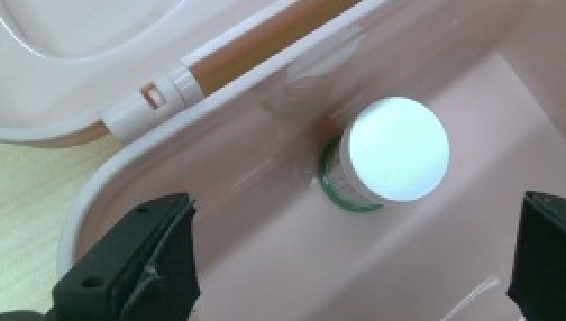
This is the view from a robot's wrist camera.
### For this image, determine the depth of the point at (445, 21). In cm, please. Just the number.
24.5

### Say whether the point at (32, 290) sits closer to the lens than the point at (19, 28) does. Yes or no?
no

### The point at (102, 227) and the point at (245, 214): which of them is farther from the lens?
point at (245, 214)

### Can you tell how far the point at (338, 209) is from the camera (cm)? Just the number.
22.7

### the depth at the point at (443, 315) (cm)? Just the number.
22.5

